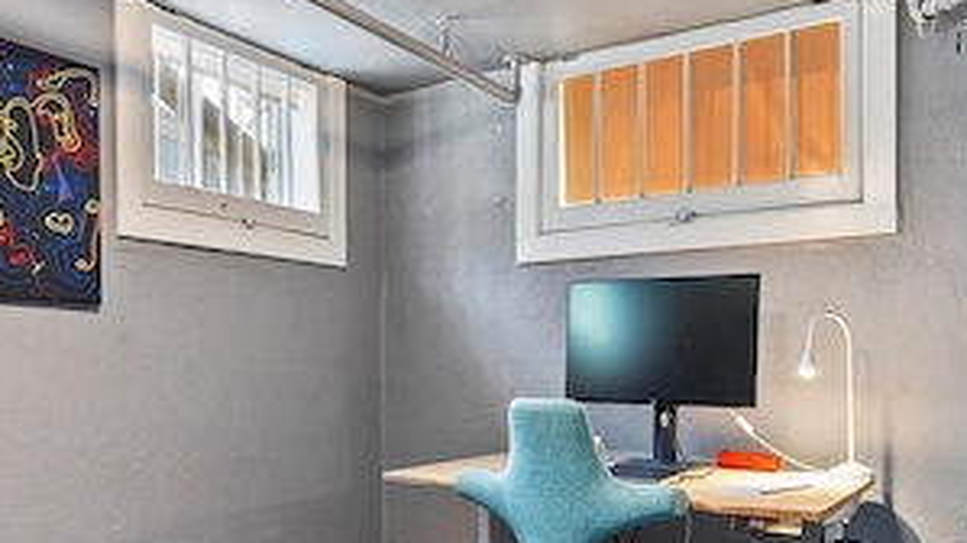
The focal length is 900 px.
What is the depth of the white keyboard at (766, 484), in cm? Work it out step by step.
Edges: (712, 481), (817, 482)
True size ≈ 26.5 cm
Size in the image = √((817 − 712)² + (482 − 481)²) = 105 px
Distance = focal length × true size ÷ size in the image = 900 × 26.5 ÷ 105 = 227.1 cm
